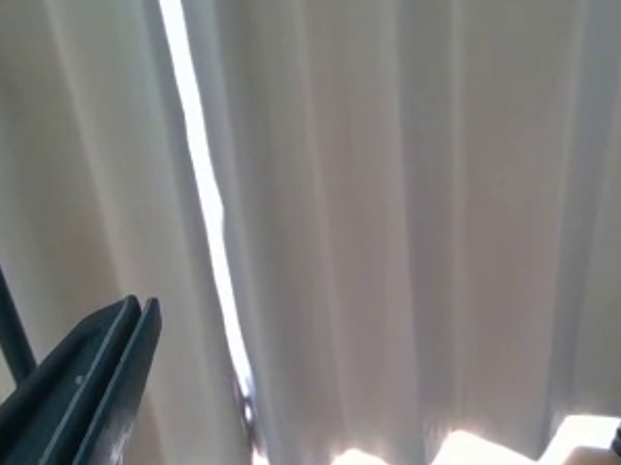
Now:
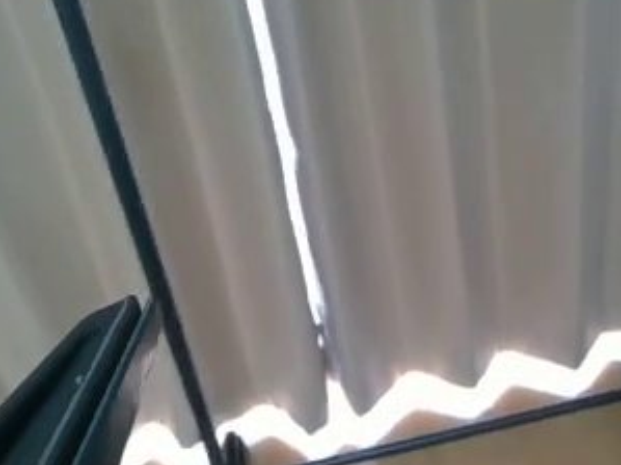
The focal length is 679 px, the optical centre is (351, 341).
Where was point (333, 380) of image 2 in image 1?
[259, 459]
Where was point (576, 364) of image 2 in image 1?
[538, 453]
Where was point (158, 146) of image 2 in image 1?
[49, 183]
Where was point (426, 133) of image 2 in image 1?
[381, 189]
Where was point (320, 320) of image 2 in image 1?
[248, 390]
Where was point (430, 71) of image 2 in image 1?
[390, 117]
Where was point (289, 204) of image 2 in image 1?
[211, 262]
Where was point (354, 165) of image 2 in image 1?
[292, 219]
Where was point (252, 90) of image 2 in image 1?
[165, 126]
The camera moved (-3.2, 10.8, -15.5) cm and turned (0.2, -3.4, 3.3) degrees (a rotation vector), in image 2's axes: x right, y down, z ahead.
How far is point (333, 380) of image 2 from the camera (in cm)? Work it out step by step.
Same point in image 1: (259, 459)
Lens distortion: small
Without the rotation = (259, 459) rotated by (-0.2, 3.4, -3.3) degrees = (307, 465)
Parallax in y = 465 − 380 = 85 px
Pixels from centre = 465 − 341 = 124 px
Depth = (focal length × move down − pixels from centre × move ahead) / parallax = (679 × 10.8 − 124 × (-15.5)) / 85 = (7333.2 − (-1922)) / 85 = 9255.2 / 85 = 108.9 cm
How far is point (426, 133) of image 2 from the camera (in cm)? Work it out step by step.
Same point in image 1: (381, 189)
Lens distortion: small
Without the rotation = (381, 189) rotated by (-0.2, 3.4, -3.3) degrees = (413, 188)
Parallax in y = 188 − 133 = 55 px
Pixels from centre = 188 − 341 = -153 px
Depth = (focal length × move down − pixels from centre × move ahead) / parallax = (679 × 10.8 − (-153) × (-15.5)) / 55 = (7333.2 − 2371.5) / 55 = 4961.7 / 55 = 90.2 cm
